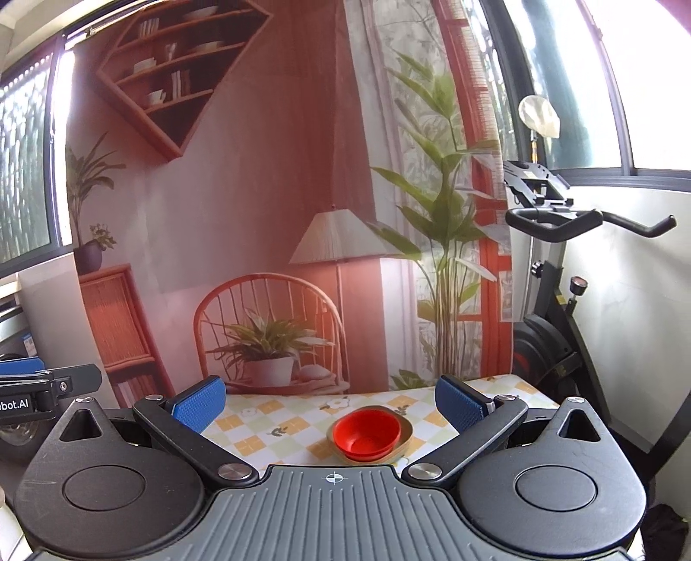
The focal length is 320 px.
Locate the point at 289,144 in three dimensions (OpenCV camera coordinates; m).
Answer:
(-0.098, -0.378, 0.714)

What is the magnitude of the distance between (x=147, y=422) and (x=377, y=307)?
80.0 cm

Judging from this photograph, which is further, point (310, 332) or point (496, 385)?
point (310, 332)

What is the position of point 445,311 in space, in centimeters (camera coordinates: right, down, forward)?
(32.1, 3.0, 85.7)

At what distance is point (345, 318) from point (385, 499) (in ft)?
2.648

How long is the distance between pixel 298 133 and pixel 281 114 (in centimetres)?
6.8

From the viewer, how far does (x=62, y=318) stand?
108.1 centimetres

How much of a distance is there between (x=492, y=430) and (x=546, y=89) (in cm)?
167.9

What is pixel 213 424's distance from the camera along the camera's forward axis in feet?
2.333

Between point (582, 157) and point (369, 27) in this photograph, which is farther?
point (582, 157)

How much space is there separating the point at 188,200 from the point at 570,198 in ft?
3.462

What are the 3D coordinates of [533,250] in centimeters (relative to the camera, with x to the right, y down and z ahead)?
(83.5, -20.6, 113.0)

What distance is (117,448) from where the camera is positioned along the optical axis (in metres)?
0.055

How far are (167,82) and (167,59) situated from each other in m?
0.077

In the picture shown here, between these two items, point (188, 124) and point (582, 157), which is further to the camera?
point (582, 157)

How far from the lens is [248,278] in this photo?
2.626ft

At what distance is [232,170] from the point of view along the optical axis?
28.32 inches

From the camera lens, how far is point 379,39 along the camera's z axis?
2.124ft

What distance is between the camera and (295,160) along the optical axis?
72.6cm

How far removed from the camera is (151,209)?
0.722 metres

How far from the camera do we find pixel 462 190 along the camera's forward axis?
771 mm
